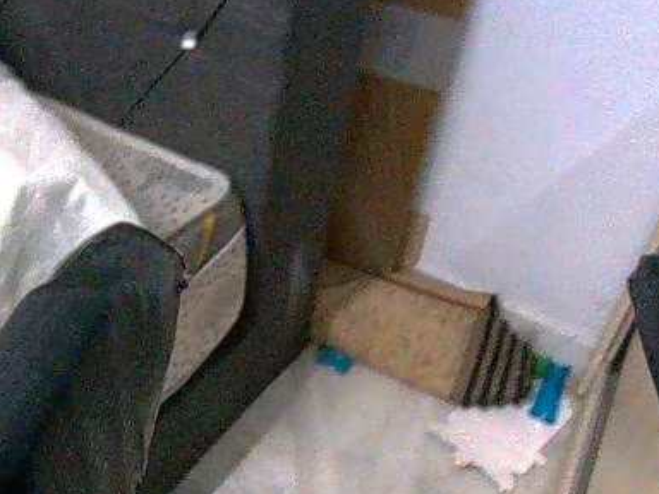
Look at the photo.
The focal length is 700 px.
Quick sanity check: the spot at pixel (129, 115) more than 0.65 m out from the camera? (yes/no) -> yes
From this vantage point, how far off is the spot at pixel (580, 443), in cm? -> 103.2
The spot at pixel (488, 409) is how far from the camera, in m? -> 1.168
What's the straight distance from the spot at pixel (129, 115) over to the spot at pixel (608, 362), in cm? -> 85.8
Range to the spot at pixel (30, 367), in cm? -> 6.4
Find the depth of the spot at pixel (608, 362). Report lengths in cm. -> 117.5
